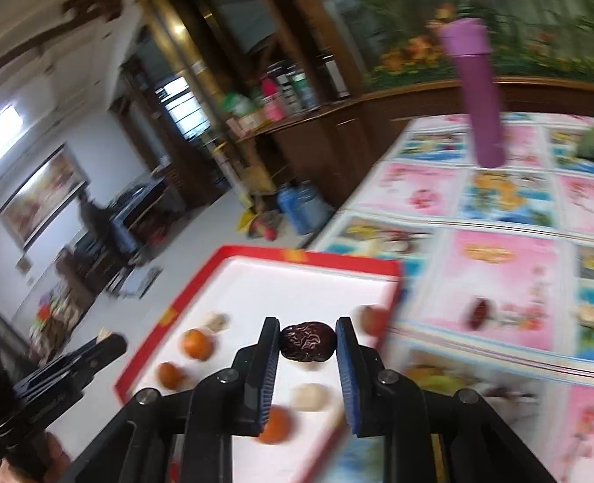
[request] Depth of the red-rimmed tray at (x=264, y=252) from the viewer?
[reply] 34.2 centimeters
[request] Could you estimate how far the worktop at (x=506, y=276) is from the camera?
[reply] 19.3 centimeters
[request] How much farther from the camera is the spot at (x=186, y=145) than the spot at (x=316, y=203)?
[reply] 174.8 centimeters
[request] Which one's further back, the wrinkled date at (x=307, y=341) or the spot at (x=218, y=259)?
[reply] the spot at (x=218, y=259)
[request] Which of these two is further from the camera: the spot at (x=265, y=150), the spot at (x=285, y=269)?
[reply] the spot at (x=265, y=150)
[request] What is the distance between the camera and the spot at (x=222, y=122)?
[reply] 199.8 centimeters
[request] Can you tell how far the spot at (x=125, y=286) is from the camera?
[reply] 275.3 centimeters
